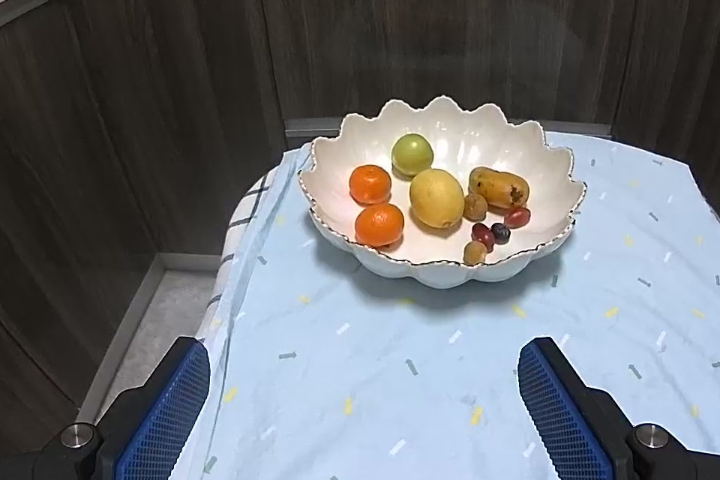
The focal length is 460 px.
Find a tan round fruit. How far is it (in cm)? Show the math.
Pixel: (437, 199)
Edge pixels: (436, 169), (436, 228)
Span in pixels = 228 - 169 = 59 px
Actual span ≈ 5.8 cm
Depth = focal length * actual span / span in pixels = 460 * 5.8 / 59 = 45.2 cm
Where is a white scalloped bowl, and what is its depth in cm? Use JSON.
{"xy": [479, 138], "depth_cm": 54.2}
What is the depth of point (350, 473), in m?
0.29
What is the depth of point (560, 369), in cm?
9.4
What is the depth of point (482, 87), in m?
0.71
